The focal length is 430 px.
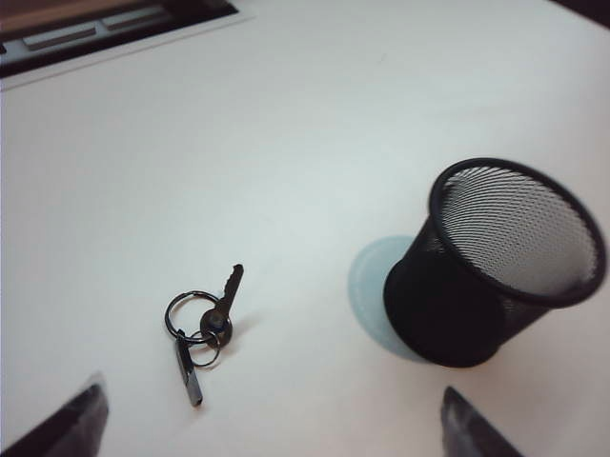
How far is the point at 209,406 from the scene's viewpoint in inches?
9.26

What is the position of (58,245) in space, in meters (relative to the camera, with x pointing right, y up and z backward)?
(-0.163, -0.010, -0.278)

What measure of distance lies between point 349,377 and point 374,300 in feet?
0.182

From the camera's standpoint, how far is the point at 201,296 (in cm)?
27.2

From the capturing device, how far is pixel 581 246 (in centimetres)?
22.1

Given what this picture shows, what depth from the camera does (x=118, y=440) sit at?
22.0cm

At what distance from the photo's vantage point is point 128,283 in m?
0.270

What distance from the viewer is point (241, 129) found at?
36.3 cm

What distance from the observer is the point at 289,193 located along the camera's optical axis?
0.330 m

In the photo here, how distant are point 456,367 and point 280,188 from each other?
0.571 feet

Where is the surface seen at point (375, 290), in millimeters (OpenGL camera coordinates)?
(42, -41, -292)

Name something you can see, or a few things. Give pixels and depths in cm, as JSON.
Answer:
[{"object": "black basket", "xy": [496, 262], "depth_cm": 27.7}, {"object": "keys", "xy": [202, 331], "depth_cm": 25.5}]

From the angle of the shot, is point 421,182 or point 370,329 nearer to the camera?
point 370,329

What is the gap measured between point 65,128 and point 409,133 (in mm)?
284

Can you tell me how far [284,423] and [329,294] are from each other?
3.31 inches

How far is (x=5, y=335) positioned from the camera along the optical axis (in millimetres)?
241

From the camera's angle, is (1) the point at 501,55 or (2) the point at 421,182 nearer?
(2) the point at 421,182

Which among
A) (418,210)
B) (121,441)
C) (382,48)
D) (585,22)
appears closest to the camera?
(121,441)
